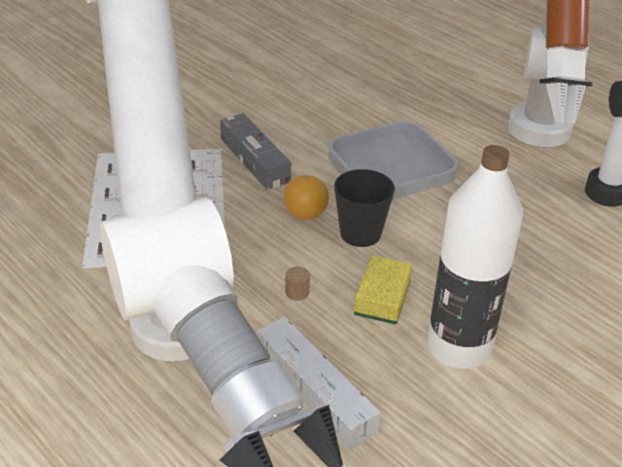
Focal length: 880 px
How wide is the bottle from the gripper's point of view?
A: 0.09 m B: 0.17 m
A
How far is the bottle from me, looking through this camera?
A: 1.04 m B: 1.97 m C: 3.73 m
A
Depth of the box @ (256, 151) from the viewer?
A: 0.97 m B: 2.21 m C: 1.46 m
C
